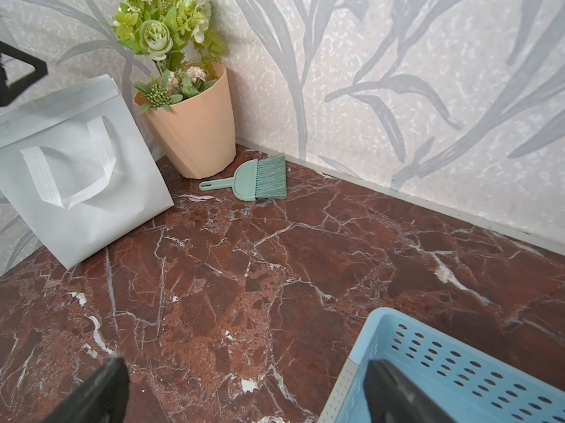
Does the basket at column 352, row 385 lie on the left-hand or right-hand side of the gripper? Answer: right
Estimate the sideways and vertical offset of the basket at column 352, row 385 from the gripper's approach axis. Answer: right: 9.8 cm / down: 16.3 cm
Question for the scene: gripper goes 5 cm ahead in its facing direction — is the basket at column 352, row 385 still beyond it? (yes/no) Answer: yes
